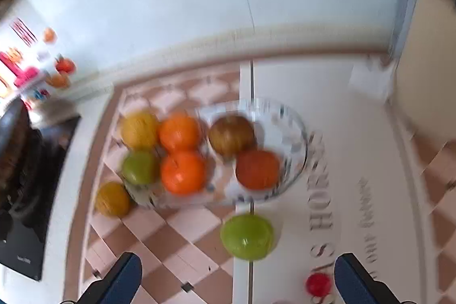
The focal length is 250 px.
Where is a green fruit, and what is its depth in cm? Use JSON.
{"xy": [246, 234], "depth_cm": 26.7}
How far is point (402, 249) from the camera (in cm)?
25.7
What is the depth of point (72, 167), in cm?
45.0
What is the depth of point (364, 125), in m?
0.34
